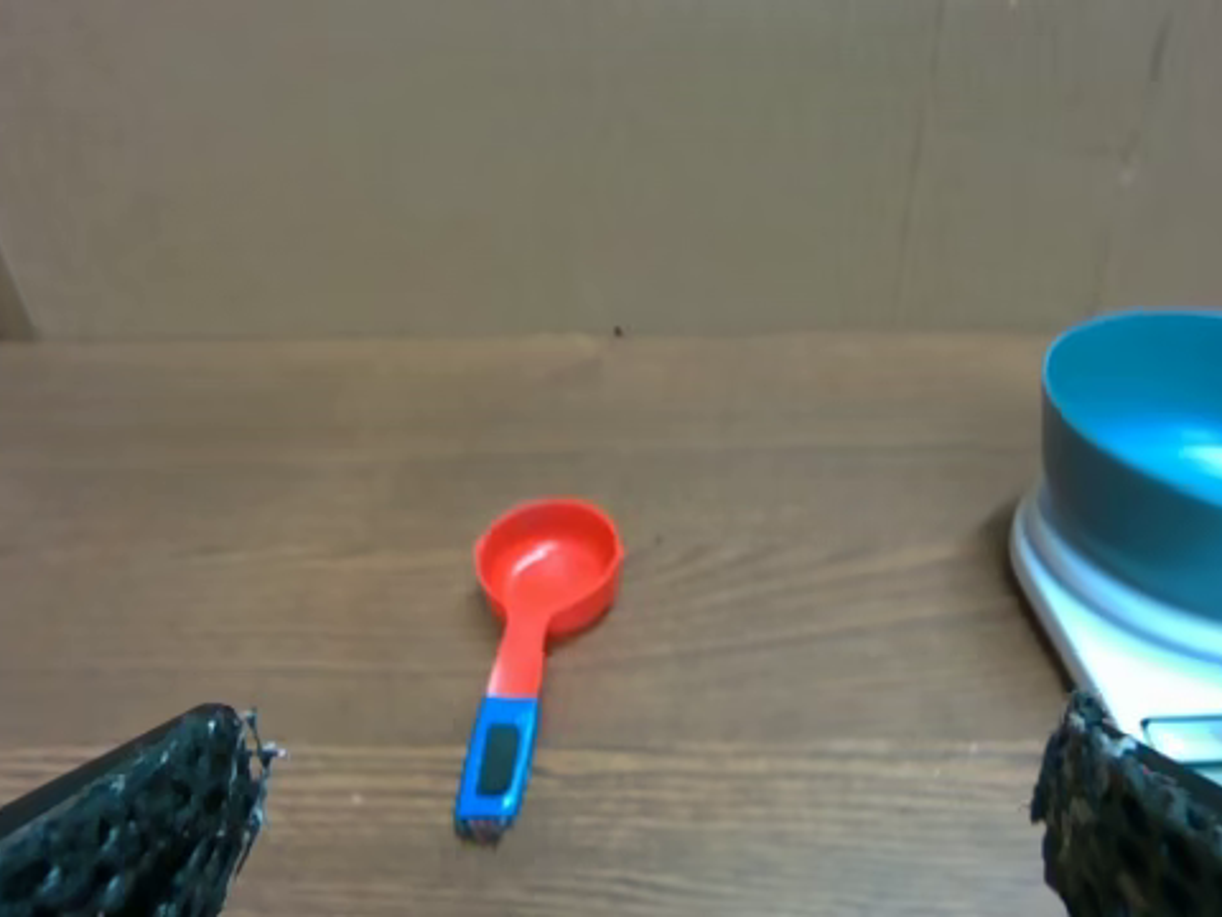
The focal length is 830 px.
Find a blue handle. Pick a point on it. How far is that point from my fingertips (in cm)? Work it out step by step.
Where the fingertips would meet: pixel (649, 753), depth ≈ 9.5 cm
Blue handle: pixel (510, 714), depth ≈ 31.1 cm
Ahead = object depth - fingertip depth = 31.1 - 9.5 = 21.6 cm
Right of the fingertips ≈ -5.5 cm
Down from the fingertips ≈ 6.2 cm
Straight-line distance = √(ahead² + right² + down²) = √(21.6² + (-5.5)² + 6.2²) = 23.1 cm
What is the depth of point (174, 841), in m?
0.08
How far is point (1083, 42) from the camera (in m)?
0.52
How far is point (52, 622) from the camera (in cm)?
37.9
